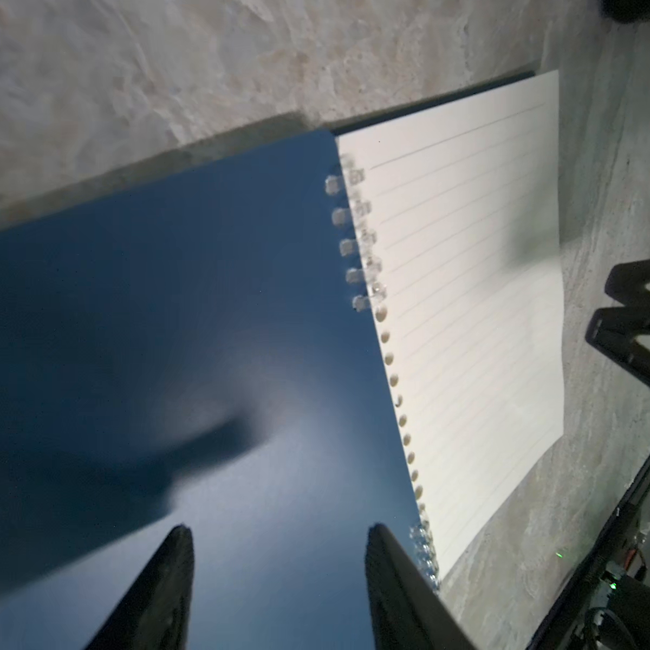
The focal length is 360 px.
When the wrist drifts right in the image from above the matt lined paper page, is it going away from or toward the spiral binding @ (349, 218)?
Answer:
Away from.
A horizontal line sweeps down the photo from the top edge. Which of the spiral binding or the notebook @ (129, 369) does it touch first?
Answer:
The spiral binding.
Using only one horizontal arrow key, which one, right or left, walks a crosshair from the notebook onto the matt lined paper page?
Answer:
Right.
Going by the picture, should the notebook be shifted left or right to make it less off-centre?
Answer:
Right.
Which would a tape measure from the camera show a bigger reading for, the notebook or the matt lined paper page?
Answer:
The matt lined paper page.
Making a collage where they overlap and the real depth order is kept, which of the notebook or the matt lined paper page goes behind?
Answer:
The matt lined paper page.
